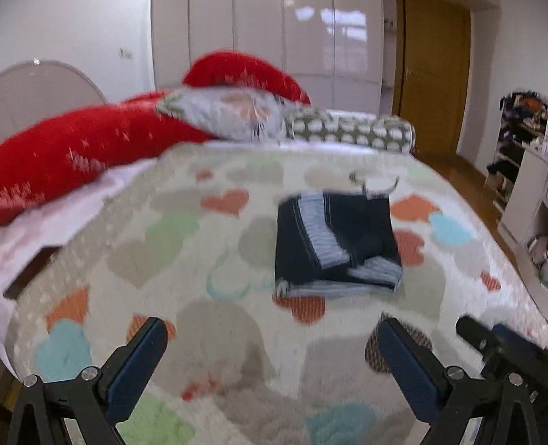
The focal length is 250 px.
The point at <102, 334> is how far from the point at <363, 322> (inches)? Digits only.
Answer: 11.6
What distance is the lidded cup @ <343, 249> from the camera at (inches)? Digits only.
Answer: Not in this picture
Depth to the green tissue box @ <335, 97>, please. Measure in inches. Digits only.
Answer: No green tissue box visible
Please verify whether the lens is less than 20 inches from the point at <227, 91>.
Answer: No
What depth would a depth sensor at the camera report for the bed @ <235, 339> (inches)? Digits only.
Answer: 8.8
